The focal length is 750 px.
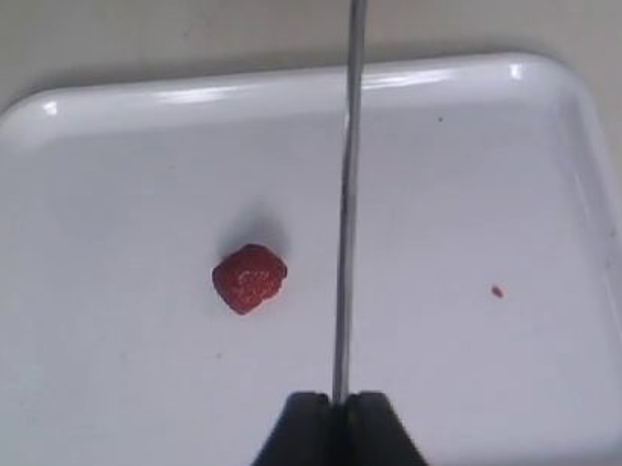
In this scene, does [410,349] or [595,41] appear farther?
[595,41]

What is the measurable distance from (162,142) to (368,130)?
0.092 m

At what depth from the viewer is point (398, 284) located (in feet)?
0.961

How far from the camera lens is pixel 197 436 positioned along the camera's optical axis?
267 millimetres

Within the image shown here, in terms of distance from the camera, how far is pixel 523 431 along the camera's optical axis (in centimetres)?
26.0

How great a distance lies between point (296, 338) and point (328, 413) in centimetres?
17.8

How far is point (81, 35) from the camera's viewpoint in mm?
379

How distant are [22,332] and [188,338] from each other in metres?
0.064

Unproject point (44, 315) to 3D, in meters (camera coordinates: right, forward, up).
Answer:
(-0.103, 0.296, -0.032)

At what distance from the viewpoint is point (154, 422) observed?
0.271 metres

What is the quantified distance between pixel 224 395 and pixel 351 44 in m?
0.177

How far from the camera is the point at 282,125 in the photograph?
0.338 m

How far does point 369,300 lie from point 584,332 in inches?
3.18

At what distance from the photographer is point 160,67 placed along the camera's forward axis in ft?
1.197

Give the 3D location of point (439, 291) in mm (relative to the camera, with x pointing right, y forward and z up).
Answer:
(50, 290, -23)

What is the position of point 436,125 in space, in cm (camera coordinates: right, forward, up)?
(5.6, 33.3, 4.8)

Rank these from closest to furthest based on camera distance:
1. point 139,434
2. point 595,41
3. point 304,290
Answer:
point 139,434 < point 304,290 < point 595,41

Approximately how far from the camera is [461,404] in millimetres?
266

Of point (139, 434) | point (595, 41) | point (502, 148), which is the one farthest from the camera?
point (595, 41)

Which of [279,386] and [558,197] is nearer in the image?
[279,386]

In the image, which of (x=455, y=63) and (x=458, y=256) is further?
(x=455, y=63)

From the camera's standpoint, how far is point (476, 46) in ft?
1.184

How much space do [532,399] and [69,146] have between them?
0.731ft
